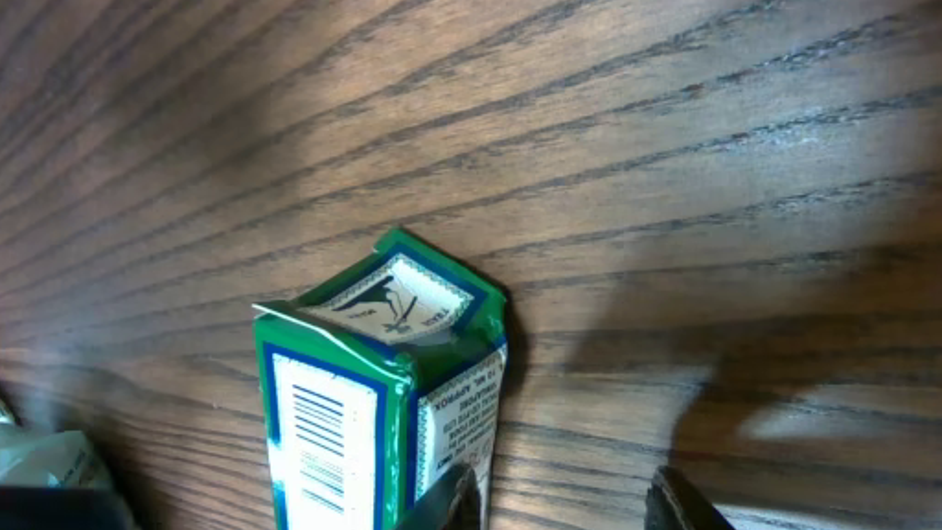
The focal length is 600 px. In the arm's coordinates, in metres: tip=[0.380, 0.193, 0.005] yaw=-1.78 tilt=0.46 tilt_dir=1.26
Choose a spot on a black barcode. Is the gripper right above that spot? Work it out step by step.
Black barcode: pixel (317, 409)
Where the gripper would land: (592, 450)
Offset right in the image ≈ -0.030 m
Offset up in the image ≈ 0.017 m
Image right, in the arm's axes = (cos(yaw), sin(yaw)) = (cos(-1.78), sin(-1.78)) = (-0.208, -0.978)
Image up, in the arm's axes = (-sin(yaw), cos(yaw)) = (0.978, -0.208)
Move = offset right × image right + offset up × image up = -0.030 × (-0.208, -0.978) + 0.017 × (0.978, -0.208) = (0.023, 0.026) m
Goal = tip + move = (0.380, 0.193) + (0.023, 0.026) = (0.403, 0.219) m
Length of the move = √(0.023² + 0.026²) = 0.035 m
Lined up (within 0.02 m)? 0.035 ≥ 0.02, so no
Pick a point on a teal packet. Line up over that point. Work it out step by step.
Teal packet: pixel (383, 346)
Where the gripper would land: (592, 450)
Offset right in the image ≈ -0.020 m
Offset up in the image ≈ 0.027 m
Image right, in the arm's axes = (cos(yaw), sin(yaw)) = (cos(-1.78), sin(-1.78)) = (-0.208, -0.978)
Image up, in the arm's axes = (-sin(yaw), cos(yaw)) = (0.978, -0.208)
Move = offset right × image right + offset up × image up = -0.020 × (-0.208, -0.978) + 0.027 × (0.978, -0.208) = (0.031, 0.014) m
Goal = tip + move = (0.380, 0.193) + (0.031, 0.014) = (0.411, 0.207) m
Length of the move = √(0.031² + 0.014²) = 0.034 m
Already lined up (within 0.02 m)? 0.034 ≥ 0.02, so no
